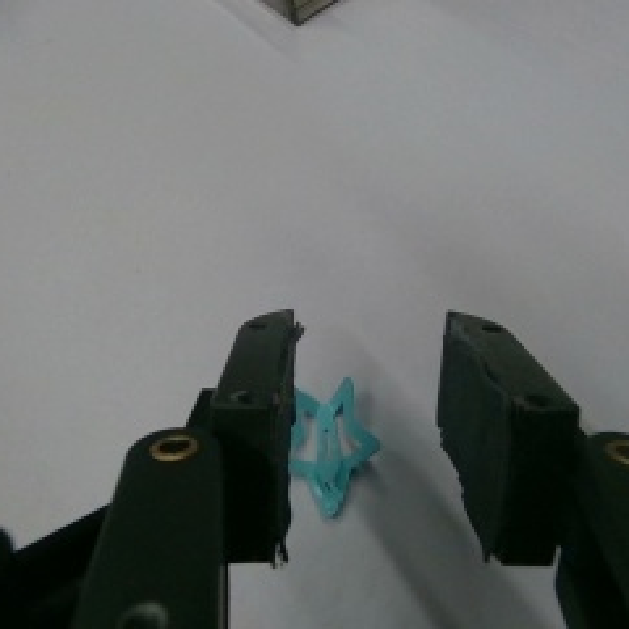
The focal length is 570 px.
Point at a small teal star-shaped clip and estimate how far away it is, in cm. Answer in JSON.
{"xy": [334, 454], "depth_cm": 12.6}
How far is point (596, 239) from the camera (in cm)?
14.5
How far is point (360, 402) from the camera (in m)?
0.133
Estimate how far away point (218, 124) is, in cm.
19.0
